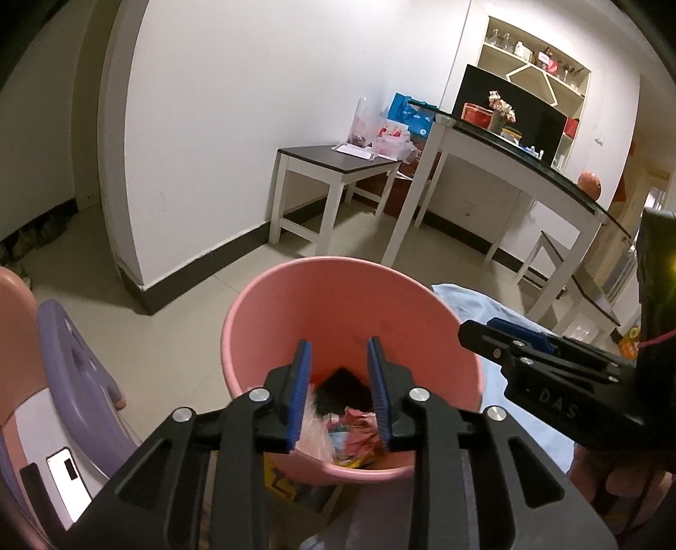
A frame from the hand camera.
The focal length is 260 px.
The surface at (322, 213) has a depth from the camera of 1.60 metres.
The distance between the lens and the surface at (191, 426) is 0.06 metres.
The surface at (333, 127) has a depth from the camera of 1.22 metres.
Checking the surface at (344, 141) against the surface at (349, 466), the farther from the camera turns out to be the surface at (344, 141).
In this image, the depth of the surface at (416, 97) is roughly 1.49 metres.
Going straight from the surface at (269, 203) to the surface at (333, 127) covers 0.57 metres.
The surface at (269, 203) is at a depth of 1.08 metres.
